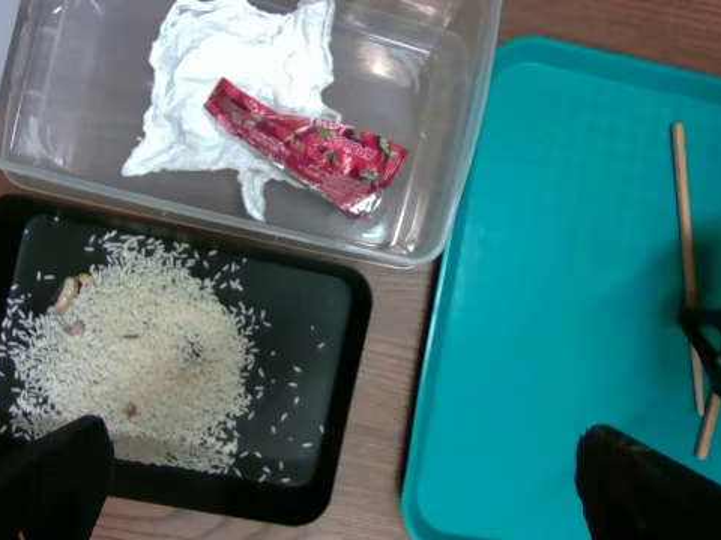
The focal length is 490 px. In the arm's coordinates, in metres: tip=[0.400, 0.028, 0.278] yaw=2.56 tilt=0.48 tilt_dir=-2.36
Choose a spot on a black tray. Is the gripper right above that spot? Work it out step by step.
Black tray: pixel (313, 294)
Going straight down, the gripper lands at: (306, 320)
Gap right in the image ≈ 0.005 m
Gap up in the image ≈ 0.019 m
Image right, in the arm's axes = (cos(yaw), sin(yaw)) = (cos(2.56), sin(2.56)) = (-0.836, 0.549)
Image up, in the arm's axes = (-sin(yaw), cos(yaw)) = (-0.549, -0.836)
Move = gap right × image right + gap up × image up = 0.005 × (-0.836, 0.549) + 0.019 × (-0.549, -0.836) = (-0.015, -0.013) m
New position = tip + move = (0.400, 0.028) + (-0.015, -0.013) = (0.385, 0.015) m
Length of the move = √((-0.015)² + (-0.013)²) = 0.01985 m
Lined up (within 0.02 m)? 0.01985 < 0.02, so yes
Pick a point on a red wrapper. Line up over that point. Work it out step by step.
Red wrapper: pixel (347, 162)
Going straight down, the gripper lands at: (306, 320)
Gap right in the image ≈ 0.025 m
Gap up in the image ≈ 0.112 m
Image right, in the arm's axes = (cos(yaw), sin(yaw)) = (cos(2.56), sin(2.56)) = (-0.836, 0.549)
Image up, in the arm's axes = (-sin(yaw), cos(yaw)) = (-0.549, -0.836)
Move = gap right × image right + gap up × image up = 0.025 × (-0.836, 0.549) + 0.112 × (-0.549, -0.836) = (-0.082, -0.080) m
New position = tip + move = (0.400, 0.028) + (-0.082, -0.080) = (0.318, -0.052) m
Length of the move = √((-0.082)² + (-0.080)²) = 0.115 m
Lined up to begin with (within 0.02 m)? 0.115 ≥ 0.02, so no
